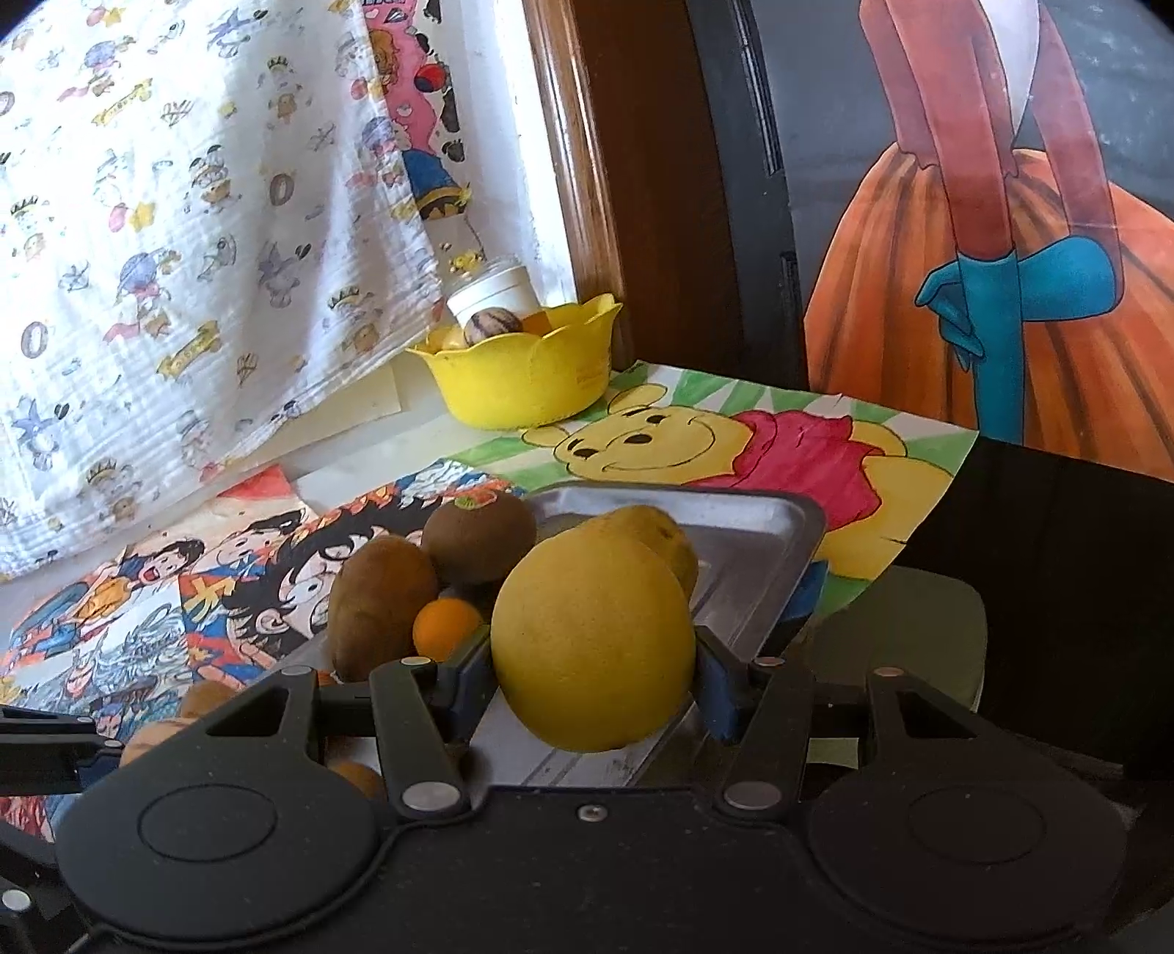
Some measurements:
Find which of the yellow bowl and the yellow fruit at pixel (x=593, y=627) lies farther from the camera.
The yellow bowl.
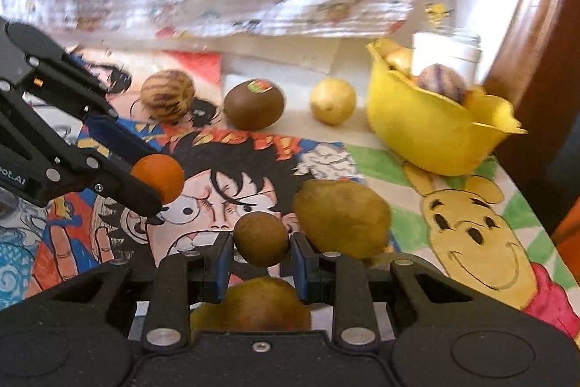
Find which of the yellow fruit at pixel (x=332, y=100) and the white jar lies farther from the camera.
The yellow fruit.
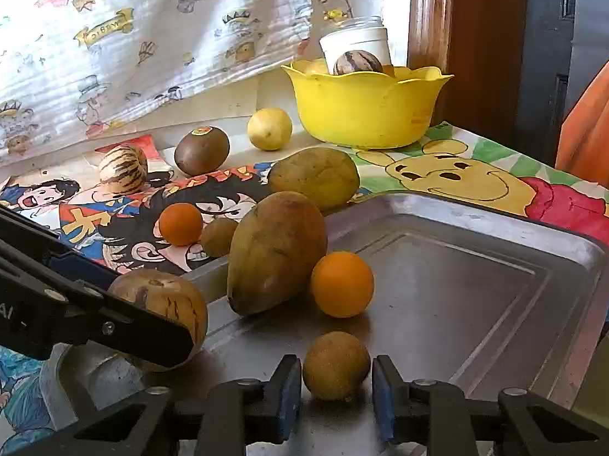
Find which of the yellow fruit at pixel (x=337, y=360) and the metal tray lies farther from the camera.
The metal tray.
